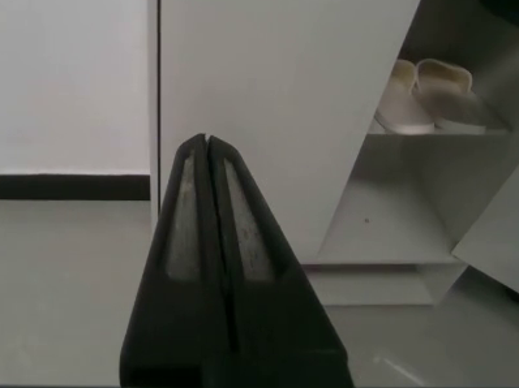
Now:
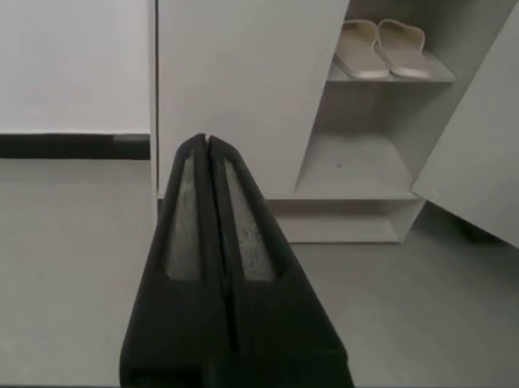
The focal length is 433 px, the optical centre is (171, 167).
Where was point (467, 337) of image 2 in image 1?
out of view
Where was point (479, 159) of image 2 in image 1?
out of view
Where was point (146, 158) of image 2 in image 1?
[147, 198]
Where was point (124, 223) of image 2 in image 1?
[121, 280]
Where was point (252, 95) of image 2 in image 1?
[273, 158]
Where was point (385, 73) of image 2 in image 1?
[429, 127]
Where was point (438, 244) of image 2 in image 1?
[477, 306]
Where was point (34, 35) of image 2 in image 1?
[18, 70]
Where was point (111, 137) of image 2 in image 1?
[108, 178]
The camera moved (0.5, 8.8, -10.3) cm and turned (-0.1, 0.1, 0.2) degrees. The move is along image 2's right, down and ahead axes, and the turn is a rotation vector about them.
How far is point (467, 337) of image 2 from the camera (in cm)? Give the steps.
Same point in image 1: out of view, so can't triangulate
Depth ≈ 72.0 cm
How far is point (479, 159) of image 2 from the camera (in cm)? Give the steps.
Same point in image 1: out of view, so can't triangulate
Depth ≈ 65.3 cm
